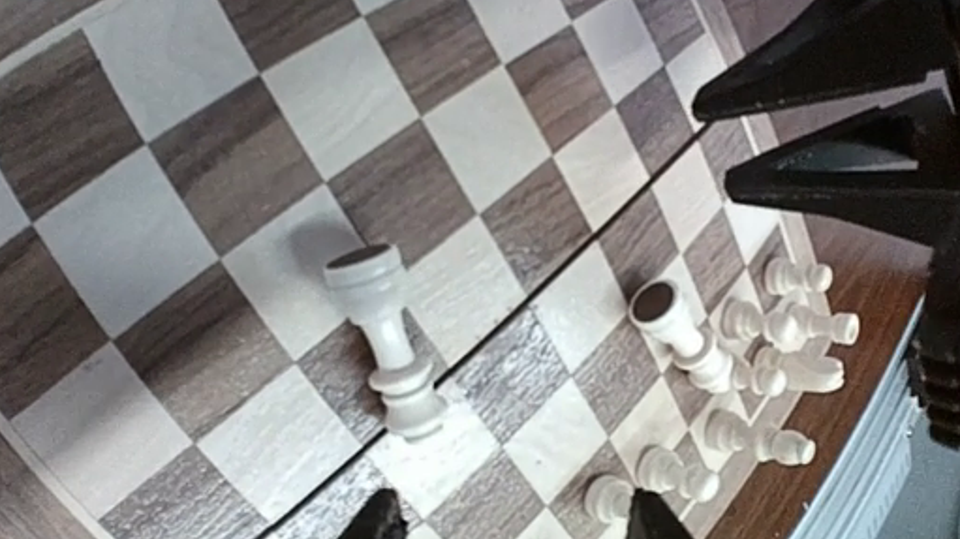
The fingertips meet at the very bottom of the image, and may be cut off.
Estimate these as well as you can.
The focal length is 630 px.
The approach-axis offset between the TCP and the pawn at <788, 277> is 14.2 cm.
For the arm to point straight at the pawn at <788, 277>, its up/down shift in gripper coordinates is 4.3 cm down.
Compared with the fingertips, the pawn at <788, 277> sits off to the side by 11.0 cm right.
